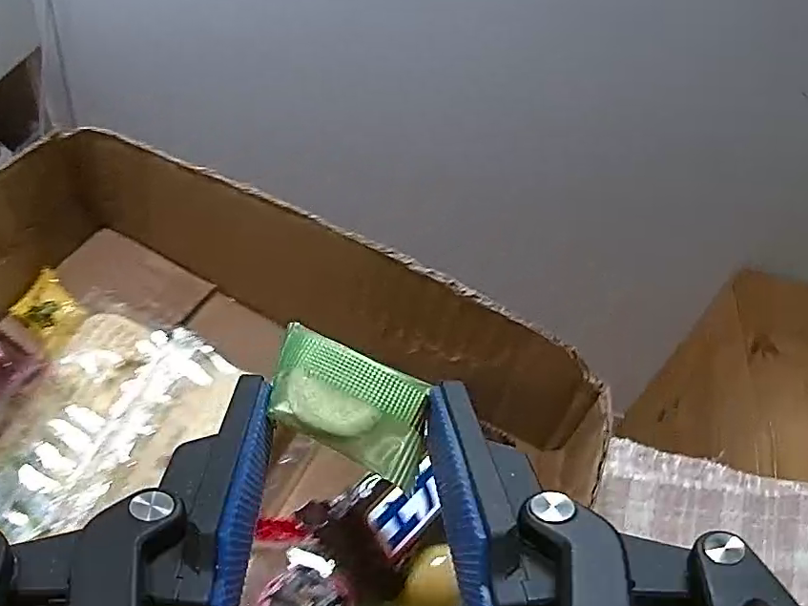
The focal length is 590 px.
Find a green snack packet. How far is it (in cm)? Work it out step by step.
Pixel: (332, 394)
Opposite edges: (331, 447), (371, 360)
Size in the image = √((371 - 331)² + (447 - 360)²) = 96 px
True size ≈ 2.0 cm
Depth = focal length × true size / size in the image = 590 × 2.0 / 96 = 12.3 cm
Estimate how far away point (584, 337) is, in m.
0.796
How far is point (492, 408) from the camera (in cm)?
21.6
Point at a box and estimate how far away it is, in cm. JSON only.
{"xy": [226, 261], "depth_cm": 25.1}
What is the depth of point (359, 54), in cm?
59.2
